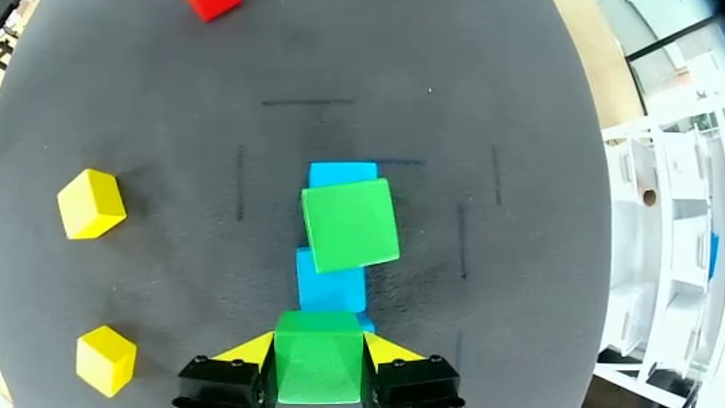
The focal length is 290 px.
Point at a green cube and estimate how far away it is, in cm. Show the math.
Pixel: (348, 215)
Edge pixels: (307, 231), (394, 218)
Apparent size = √((394 − 307)² + (231 − 218)²) = 88 px
Actual size ≈ 3.0 cm
Distance from the camera = focal length × actual size ÷ apparent size = 290 × 3.0 ÷ 88 = 9.9 cm
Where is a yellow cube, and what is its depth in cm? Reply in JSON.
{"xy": [91, 200], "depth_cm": 11.1}
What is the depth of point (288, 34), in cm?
15.0
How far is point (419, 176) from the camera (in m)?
0.158
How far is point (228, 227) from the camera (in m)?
0.148
